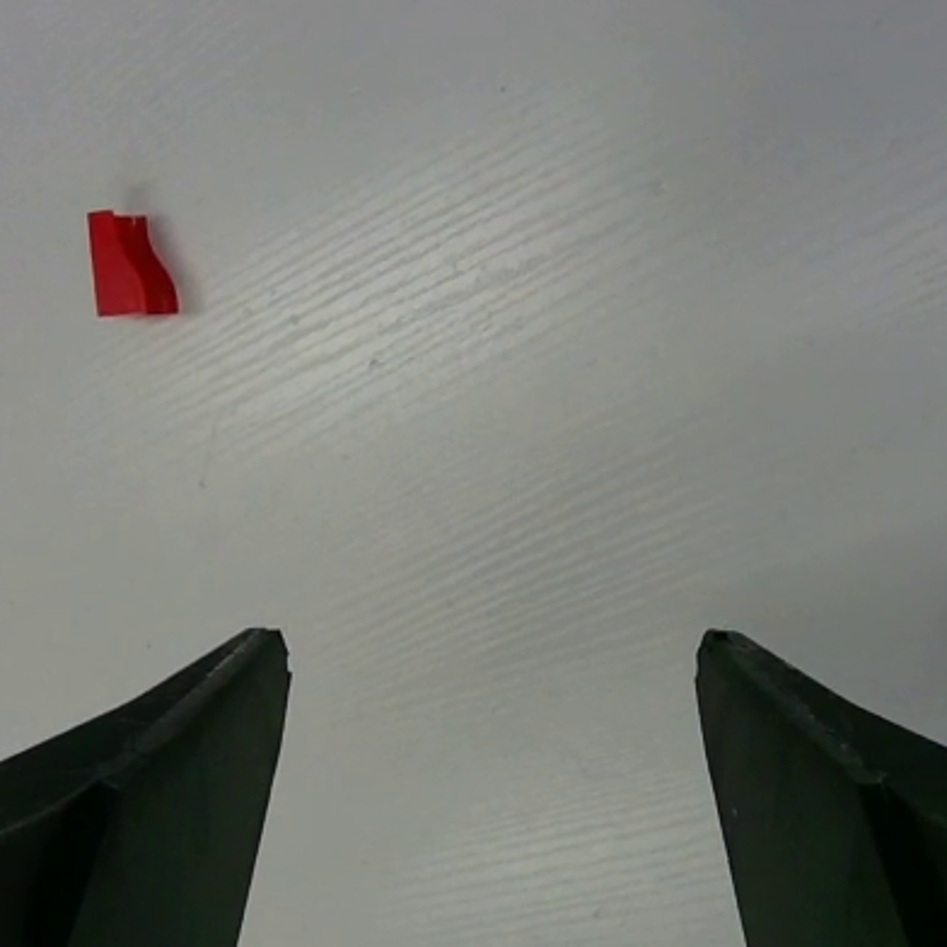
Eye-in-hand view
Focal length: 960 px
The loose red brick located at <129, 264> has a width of 21 millimeters.
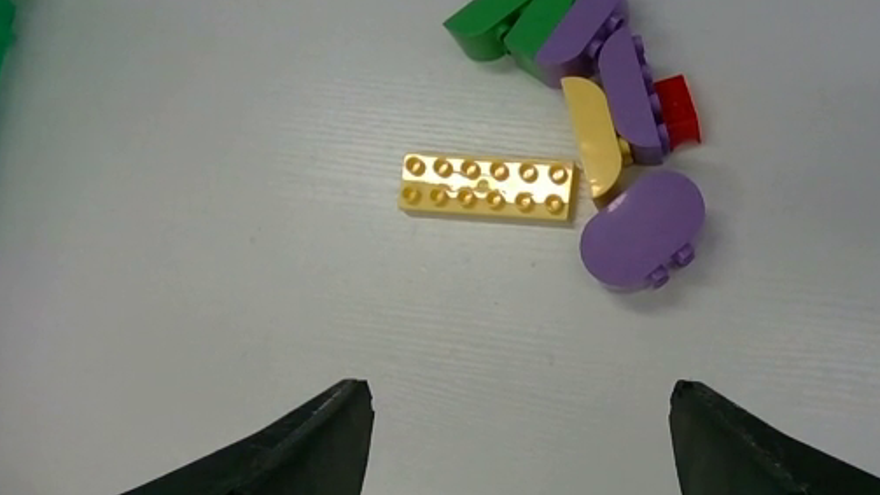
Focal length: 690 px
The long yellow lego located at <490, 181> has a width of 30 millimeters.
